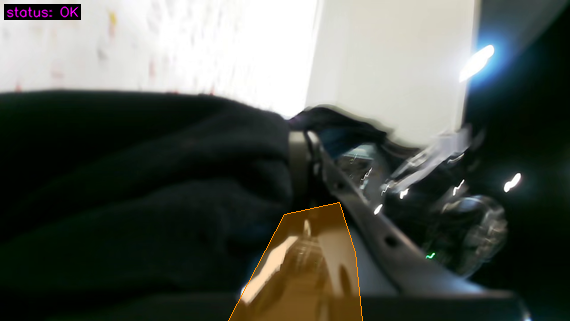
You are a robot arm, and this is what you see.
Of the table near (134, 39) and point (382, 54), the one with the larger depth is point (382, 54).
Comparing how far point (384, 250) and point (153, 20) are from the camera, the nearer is point (384, 250).
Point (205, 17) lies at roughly 0.26 m from the camera.
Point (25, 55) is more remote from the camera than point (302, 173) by 0.02 m.
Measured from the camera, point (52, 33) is 0.14 m away.
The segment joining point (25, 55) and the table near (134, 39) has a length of 0.07 m.
